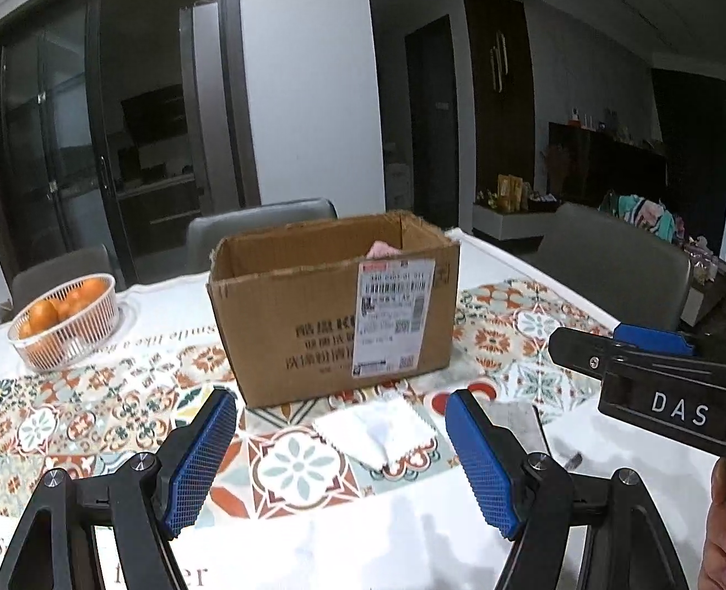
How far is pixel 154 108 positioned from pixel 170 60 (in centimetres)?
53.8

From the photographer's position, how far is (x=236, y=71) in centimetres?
116.2

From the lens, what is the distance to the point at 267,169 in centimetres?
139.8

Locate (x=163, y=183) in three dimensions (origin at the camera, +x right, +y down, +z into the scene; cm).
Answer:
(-196.0, -113.2, 282.7)

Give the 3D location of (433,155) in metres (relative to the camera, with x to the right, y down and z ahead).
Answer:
(0.730, -1.420, 3.209)

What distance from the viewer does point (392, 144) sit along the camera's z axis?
3.584 meters

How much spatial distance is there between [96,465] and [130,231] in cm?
347.3

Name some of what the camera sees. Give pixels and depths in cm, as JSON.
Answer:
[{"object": "cardboard box", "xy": [321, 310], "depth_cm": 30.2}]

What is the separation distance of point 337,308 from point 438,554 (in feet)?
0.744

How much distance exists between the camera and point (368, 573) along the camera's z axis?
18.3cm

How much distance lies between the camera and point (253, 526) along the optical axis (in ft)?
0.712

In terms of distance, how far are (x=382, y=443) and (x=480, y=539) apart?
12.9 cm

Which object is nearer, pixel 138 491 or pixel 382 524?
pixel 138 491

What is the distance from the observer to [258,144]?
1334mm

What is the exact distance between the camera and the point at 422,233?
1.283ft

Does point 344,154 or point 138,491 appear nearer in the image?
point 138,491

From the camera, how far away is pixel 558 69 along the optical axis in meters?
2.286

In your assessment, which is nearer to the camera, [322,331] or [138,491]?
[138,491]
